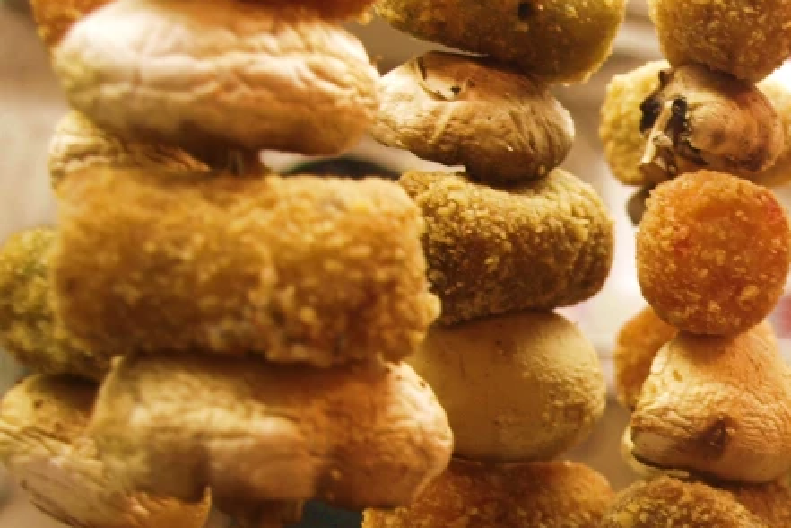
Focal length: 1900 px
Q: Tell me how long the light beige mushroom at column 269, row 431 is, end to end. (in centimeters) Format: JSON
A: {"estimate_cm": 5.3}
Q: I need the length of the small fried nugget at column 239, row 264. (in centimeters) Format: JSON
A: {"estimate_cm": 5.3}
Q: closest to cam between the small fried nugget at column 239, row 264 and the stack of breaded mushroom at column 698, row 484? Format: JSON
A: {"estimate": "small fried nugget"}
